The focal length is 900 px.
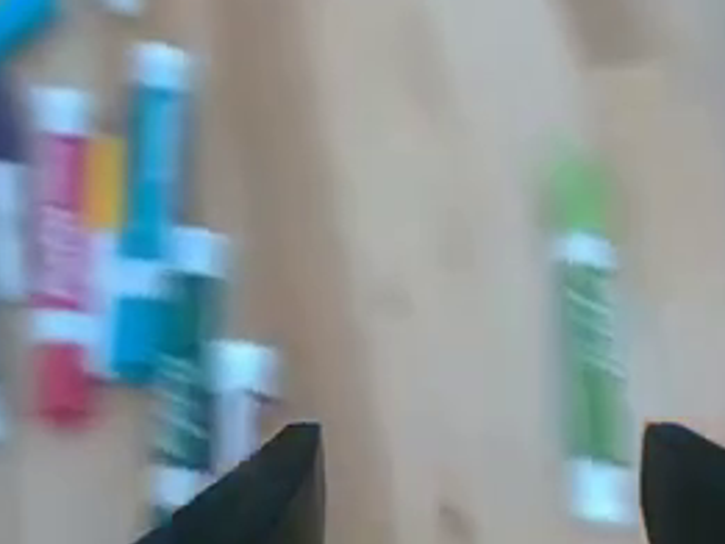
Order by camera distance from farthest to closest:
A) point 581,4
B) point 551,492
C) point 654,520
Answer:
point 581,4
point 551,492
point 654,520

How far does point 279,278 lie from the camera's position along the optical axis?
0.318 meters

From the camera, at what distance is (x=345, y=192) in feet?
1.065

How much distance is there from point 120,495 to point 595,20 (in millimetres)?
239

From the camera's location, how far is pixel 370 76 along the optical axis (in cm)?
33.6

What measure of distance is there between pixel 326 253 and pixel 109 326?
0.078m

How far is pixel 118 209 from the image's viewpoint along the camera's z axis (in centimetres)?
32.0

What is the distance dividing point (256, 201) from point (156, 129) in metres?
0.043

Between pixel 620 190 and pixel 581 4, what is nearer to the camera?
pixel 620 190

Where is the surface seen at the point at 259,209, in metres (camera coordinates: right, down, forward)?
(-0.037, -0.022, 0.326)

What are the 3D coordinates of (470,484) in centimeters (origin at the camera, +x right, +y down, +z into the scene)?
(3.6, 7.0, 29.3)

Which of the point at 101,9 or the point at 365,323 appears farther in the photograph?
the point at 101,9

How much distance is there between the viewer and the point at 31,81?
0.349 m

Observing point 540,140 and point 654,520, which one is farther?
point 540,140

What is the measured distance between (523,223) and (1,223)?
7.25 inches

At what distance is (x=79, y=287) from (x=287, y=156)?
8.6 cm

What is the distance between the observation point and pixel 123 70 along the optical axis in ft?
1.136

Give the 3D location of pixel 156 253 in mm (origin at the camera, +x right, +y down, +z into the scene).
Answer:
(-69, -6, 309)

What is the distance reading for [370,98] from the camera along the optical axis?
13.14 inches

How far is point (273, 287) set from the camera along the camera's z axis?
1.042 ft

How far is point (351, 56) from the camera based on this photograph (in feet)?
1.112

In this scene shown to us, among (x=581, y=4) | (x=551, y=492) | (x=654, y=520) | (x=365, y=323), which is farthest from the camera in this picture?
(x=581, y=4)

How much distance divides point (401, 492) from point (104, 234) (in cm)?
13.5
